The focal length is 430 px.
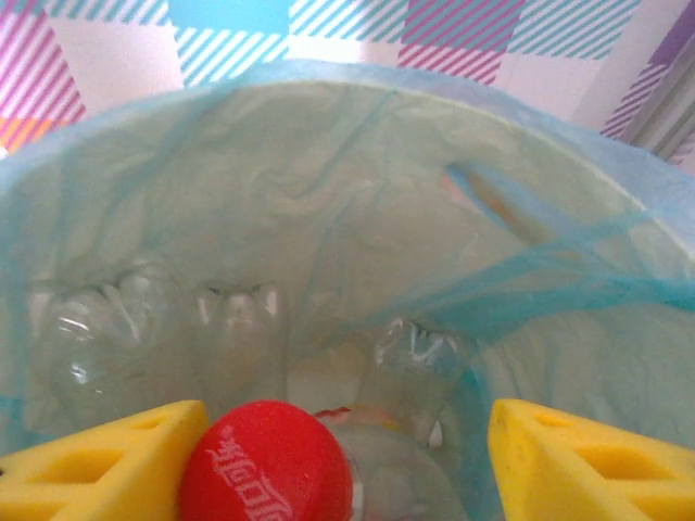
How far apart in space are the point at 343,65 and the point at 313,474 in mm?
190

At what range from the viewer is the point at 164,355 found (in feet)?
0.640

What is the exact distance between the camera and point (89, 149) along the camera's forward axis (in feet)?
0.520

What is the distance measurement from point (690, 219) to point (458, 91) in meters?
0.110

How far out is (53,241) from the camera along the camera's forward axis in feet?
0.495

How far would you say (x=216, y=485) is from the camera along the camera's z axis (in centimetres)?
7.4

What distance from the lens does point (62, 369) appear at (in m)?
0.148

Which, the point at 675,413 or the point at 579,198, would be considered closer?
the point at 675,413

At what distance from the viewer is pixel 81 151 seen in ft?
0.515

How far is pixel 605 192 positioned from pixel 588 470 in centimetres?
15.0

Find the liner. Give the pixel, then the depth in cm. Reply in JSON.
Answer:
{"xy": [326, 185], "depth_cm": 24.8}

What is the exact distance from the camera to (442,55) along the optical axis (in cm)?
34.7

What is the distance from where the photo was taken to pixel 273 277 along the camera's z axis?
27.9cm

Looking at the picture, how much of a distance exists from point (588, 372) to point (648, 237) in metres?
0.071

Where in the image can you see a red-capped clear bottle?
[266, 462]

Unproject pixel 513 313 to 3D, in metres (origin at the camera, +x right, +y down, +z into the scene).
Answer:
(0.097, 0.029, 0.242)

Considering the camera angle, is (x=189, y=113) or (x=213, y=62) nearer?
(x=189, y=113)

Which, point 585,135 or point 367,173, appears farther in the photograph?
point 367,173

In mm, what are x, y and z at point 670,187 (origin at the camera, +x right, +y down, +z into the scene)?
(130, -30, 167)
